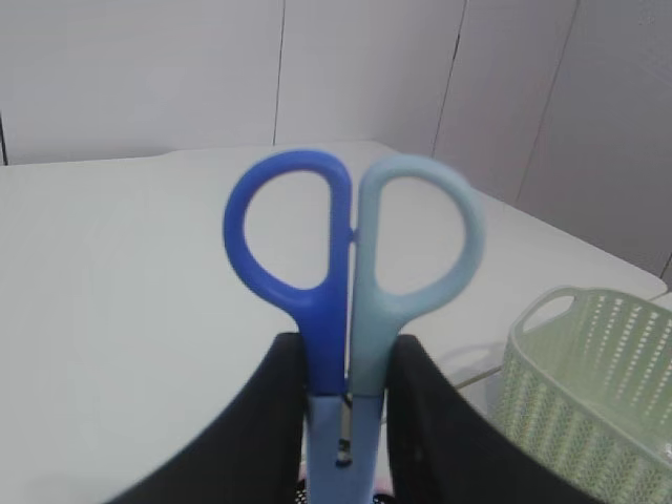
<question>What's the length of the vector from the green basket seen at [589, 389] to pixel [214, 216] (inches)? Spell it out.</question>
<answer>seventeen inches</answer>
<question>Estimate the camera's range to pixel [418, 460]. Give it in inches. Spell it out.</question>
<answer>three inches</answer>
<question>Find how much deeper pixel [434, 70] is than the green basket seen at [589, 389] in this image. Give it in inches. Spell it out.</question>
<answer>twenty-six inches</answer>
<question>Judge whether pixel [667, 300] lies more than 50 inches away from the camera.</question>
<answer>no</answer>
